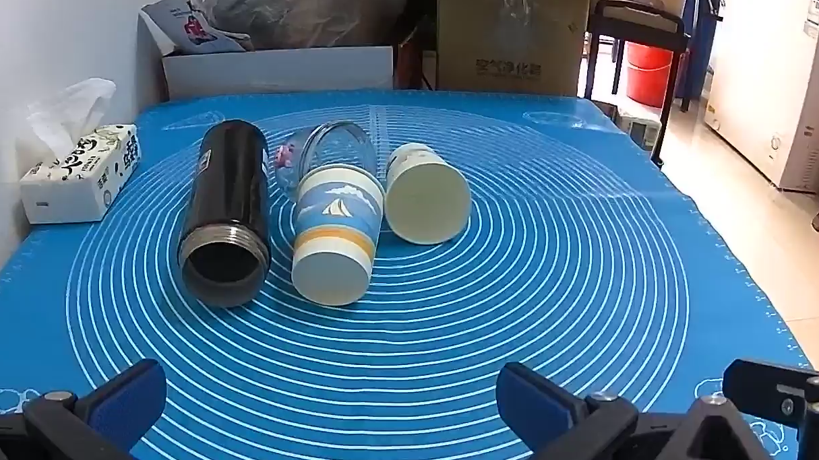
Once the picture is given a quarter turn to the left, is the black flask near 225,229 positioned higher or lower than the white paper cup near 427,196?
Lower.
To stack the black flask near 225,229 on top of the white paper cup near 427,196, which way across the picture must the black flask near 225,229 be moved, right or left?
Right.
If the image were cropped to keep only x < width / 2, would the tissue box near 79,186 be cut out?
No.
